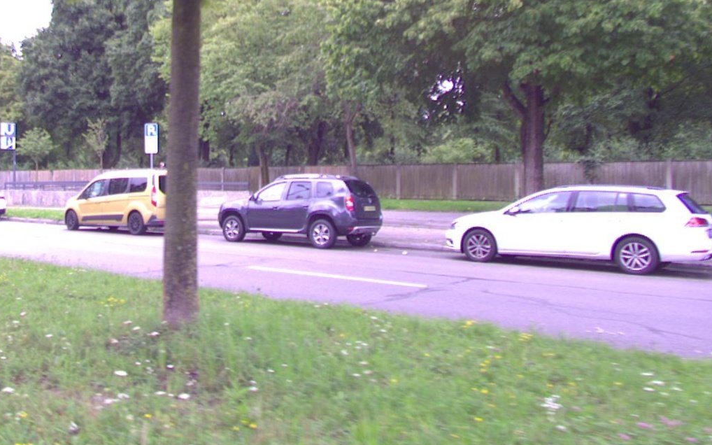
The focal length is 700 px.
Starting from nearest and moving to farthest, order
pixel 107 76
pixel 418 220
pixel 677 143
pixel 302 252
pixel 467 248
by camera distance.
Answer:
1. pixel 467 248
2. pixel 302 252
3. pixel 418 220
4. pixel 677 143
5. pixel 107 76

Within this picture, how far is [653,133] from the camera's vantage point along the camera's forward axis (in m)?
35.6

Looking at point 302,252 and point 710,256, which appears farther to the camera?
point 302,252

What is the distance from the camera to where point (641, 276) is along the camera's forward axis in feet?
40.9

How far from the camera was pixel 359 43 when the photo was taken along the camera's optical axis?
1945cm

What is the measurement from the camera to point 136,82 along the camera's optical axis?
48068mm

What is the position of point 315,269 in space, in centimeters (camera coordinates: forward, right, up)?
(1195, -71, -77)

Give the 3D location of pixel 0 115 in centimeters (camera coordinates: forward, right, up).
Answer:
(5977, -3286, 948)

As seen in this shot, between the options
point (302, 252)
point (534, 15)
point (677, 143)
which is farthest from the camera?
point (677, 143)

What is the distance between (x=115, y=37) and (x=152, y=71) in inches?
465

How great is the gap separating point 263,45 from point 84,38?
2429 cm

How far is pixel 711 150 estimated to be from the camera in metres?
32.0

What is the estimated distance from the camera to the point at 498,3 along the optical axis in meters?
17.4

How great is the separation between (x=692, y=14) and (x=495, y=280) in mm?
9631

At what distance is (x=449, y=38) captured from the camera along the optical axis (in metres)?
19.2

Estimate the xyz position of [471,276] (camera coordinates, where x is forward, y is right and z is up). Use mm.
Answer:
(11586, 1738, -803)

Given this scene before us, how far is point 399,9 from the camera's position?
1801 centimetres

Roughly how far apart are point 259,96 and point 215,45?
381 cm

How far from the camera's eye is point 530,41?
59.5ft

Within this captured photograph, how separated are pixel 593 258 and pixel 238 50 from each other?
29.2 metres

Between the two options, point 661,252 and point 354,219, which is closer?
point 661,252

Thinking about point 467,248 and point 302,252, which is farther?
point 302,252

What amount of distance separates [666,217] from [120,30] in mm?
53971
